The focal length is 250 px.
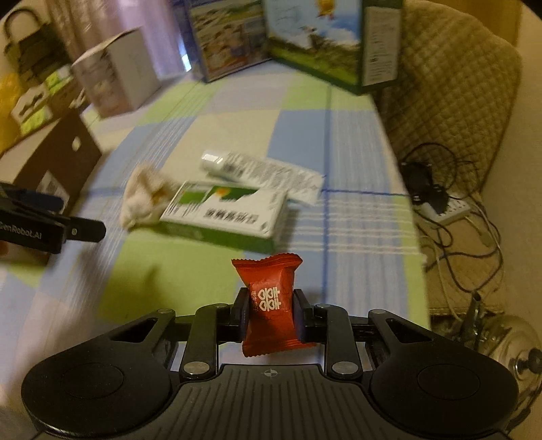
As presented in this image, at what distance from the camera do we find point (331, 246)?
0.220 metres

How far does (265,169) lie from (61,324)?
29.4 cm

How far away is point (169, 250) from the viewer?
0.238 m

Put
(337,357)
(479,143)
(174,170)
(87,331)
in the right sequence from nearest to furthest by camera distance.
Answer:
1. (337,357)
2. (87,331)
3. (174,170)
4. (479,143)

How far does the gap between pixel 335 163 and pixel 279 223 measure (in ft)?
0.379

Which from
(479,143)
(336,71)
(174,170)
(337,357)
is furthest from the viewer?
(479,143)

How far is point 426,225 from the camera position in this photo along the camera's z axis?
0.551 meters

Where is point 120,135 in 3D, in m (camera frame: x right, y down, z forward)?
(-0.286, -0.187, 0.398)

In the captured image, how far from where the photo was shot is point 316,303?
19.2 cm

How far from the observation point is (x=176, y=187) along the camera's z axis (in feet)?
0.863

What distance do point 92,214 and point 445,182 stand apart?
0.812 metres

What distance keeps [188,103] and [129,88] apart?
0.154m

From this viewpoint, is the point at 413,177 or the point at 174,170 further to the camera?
the point at 413,177

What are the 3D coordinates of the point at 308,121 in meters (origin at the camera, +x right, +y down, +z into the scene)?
(0.052, -0.157, 0.330)

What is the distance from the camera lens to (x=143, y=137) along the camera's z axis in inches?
14.68

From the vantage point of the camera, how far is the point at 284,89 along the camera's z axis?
0.398 meters

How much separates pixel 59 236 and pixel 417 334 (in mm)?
214

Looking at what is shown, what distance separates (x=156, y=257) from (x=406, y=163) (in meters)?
0.638

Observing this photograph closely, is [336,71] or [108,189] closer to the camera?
[108,189]

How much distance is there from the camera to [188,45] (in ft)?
1.325

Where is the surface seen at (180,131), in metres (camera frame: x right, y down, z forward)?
(-0.142, -0.161, 0.361)

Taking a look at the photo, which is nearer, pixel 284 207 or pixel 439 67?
pixel 284 207

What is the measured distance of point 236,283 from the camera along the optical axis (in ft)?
0.690
